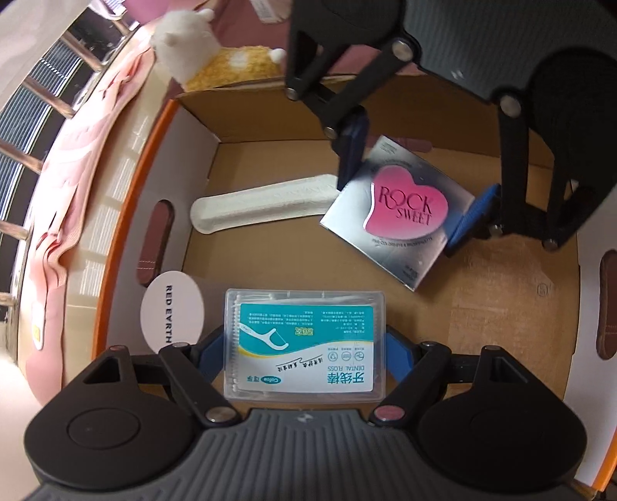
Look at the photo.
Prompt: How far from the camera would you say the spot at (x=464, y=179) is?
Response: 17.9 centimetres

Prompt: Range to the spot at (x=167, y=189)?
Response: 19.7 centimetres

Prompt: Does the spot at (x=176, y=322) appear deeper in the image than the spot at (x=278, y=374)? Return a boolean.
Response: true

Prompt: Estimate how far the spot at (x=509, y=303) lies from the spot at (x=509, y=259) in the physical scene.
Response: 3.0 centimetres

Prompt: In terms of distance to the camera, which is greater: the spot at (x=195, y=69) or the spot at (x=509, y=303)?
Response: the spot at (x=195, y=69)

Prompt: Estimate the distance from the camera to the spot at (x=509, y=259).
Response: 15.8 centimetres

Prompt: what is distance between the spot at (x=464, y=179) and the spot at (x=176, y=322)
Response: 21.4 centimetres

